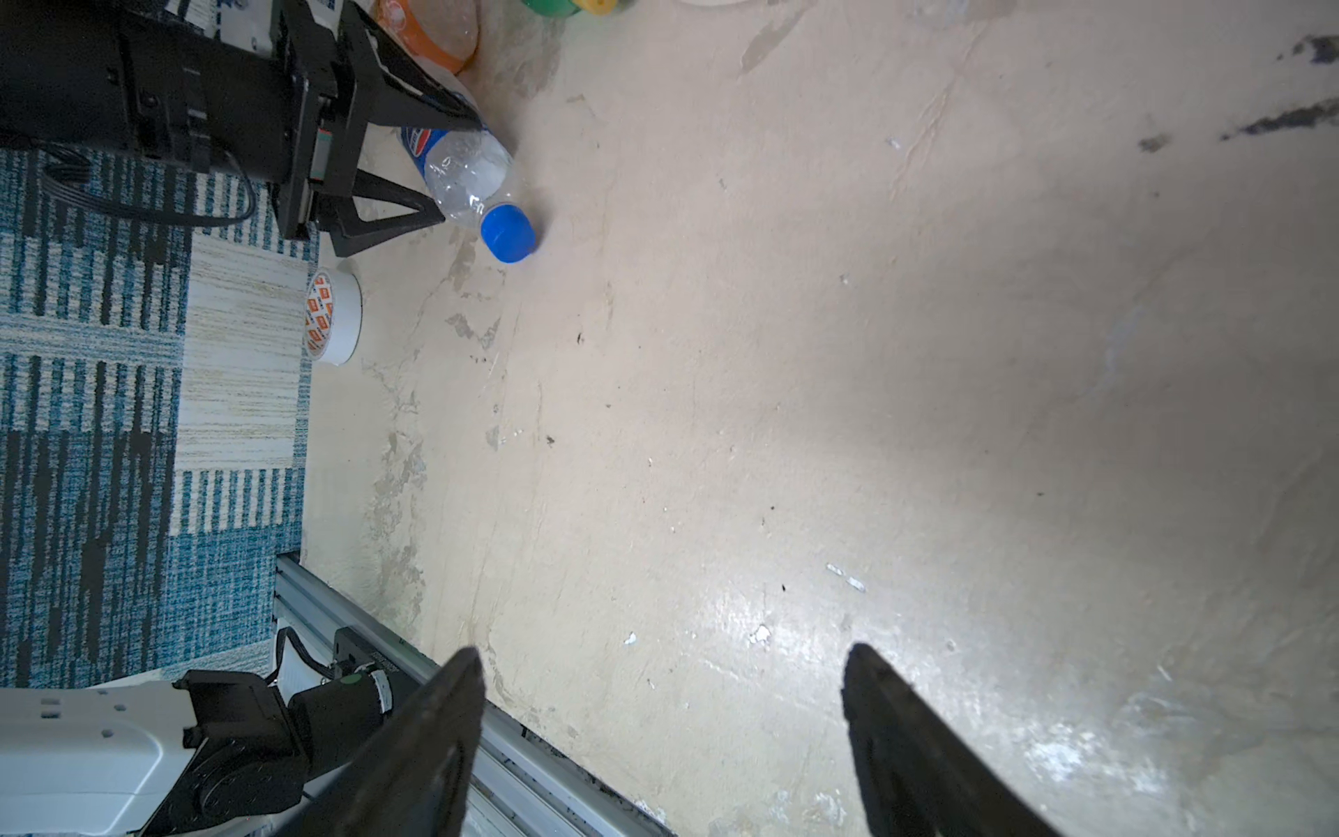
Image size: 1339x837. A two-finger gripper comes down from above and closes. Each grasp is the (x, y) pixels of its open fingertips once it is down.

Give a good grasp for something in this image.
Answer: [[515, 283], [538, 199]]

